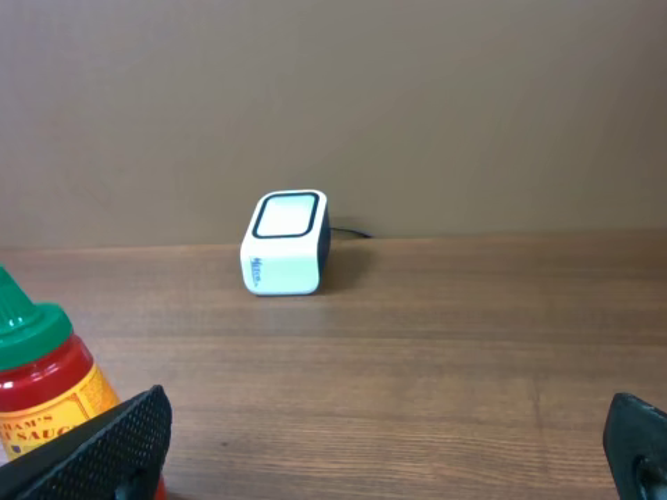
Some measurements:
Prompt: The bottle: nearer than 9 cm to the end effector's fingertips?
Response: nope

